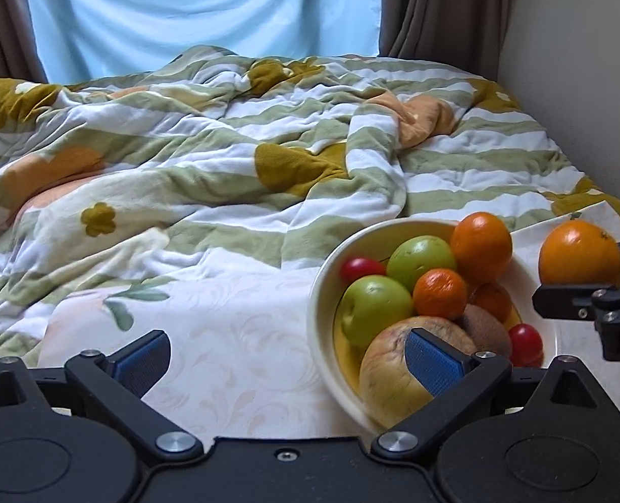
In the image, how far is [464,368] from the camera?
0.324 ft

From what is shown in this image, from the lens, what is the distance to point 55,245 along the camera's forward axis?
1.745ft

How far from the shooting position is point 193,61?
99.0 cm

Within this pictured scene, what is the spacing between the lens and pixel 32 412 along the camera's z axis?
0.186 feet

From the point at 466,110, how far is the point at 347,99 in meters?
0.322

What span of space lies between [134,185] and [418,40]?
1096mm

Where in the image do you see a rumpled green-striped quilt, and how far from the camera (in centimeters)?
[187, 158], 67.4 centimeters

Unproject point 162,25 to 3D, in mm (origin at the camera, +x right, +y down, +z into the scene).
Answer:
(-516, -809, 1095)

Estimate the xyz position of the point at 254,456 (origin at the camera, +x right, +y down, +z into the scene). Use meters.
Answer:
(-0.009, 0.036, 0.058)

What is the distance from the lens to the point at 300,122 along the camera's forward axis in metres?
0.816

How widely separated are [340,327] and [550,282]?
152 mm

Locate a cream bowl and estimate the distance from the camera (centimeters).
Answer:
(319, 299), 26.1 centimeters

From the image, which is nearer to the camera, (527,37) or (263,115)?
(263,115)

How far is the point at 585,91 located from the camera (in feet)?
2.507

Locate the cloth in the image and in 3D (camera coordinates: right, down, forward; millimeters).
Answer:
[227,340], at (-62, 67, 274)

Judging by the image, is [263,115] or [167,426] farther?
[263,115]

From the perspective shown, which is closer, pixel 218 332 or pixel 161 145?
pixel 218 332

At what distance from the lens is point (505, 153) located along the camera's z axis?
750mm

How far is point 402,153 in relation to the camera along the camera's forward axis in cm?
75.8

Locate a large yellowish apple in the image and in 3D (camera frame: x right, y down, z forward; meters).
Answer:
(389, 370), at (0.041, 0.062, 0.186)

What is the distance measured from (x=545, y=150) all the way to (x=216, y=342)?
84.6 centimetres
